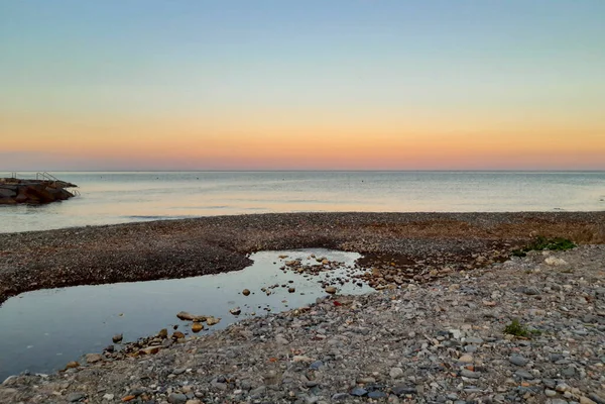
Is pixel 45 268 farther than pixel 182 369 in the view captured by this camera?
Yes

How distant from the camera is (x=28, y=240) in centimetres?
2481

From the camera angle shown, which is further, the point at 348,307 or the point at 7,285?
the point at 7,285

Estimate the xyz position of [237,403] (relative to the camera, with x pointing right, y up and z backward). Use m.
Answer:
(-1.00, -3.10, -6.33)

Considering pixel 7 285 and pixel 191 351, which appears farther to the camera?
pixel 7 285

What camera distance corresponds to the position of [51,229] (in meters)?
30.4

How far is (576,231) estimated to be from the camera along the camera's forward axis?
26906mm

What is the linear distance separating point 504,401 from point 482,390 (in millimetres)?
403

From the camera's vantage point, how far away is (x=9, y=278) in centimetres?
1652

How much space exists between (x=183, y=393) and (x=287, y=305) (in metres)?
7.25

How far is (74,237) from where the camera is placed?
2561 centimetres

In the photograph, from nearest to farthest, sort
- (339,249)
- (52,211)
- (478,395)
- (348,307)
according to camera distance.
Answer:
(478,395), (348,307), (339,249), (52,211)

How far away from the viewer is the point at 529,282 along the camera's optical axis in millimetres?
12383

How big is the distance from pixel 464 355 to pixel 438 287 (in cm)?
576

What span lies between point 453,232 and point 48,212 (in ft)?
140

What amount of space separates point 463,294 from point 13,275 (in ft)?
56.4

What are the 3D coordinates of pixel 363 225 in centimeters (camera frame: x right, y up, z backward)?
(462, -179, -3112)

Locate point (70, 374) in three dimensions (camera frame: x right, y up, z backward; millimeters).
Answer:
(-4646, -3437, -8219)

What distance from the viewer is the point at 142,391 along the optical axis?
6836 millimetres

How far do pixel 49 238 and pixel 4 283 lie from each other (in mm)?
10175

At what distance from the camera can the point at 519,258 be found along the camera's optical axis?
18.8m

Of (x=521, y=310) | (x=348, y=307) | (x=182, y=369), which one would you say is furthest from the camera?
(x=348, y=307)

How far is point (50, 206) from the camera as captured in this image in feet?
175
